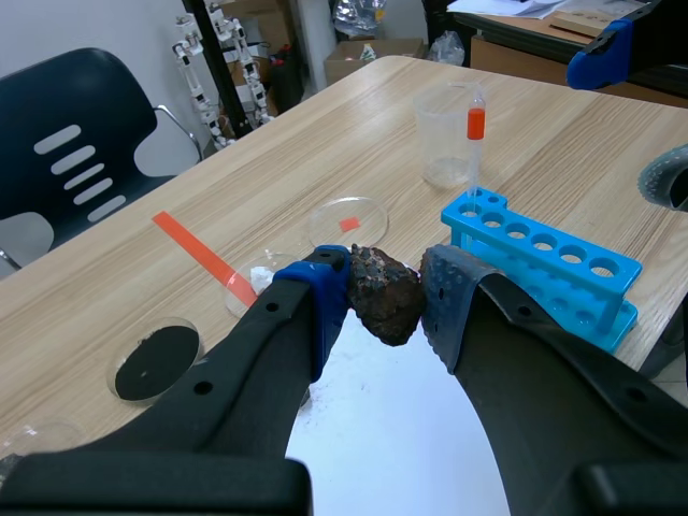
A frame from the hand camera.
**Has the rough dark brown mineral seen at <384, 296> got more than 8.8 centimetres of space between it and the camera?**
Yes.

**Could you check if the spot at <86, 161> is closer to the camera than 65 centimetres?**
No.

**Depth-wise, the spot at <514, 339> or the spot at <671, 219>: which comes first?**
The spot at <514, 339>.

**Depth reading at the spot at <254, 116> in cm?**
217.7 centimetres.

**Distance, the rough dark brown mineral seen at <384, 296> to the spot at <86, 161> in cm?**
120.6 centimetres.

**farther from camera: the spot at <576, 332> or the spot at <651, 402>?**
The spot at <576, 332>.

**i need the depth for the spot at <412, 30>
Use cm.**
233.3 centimetres.

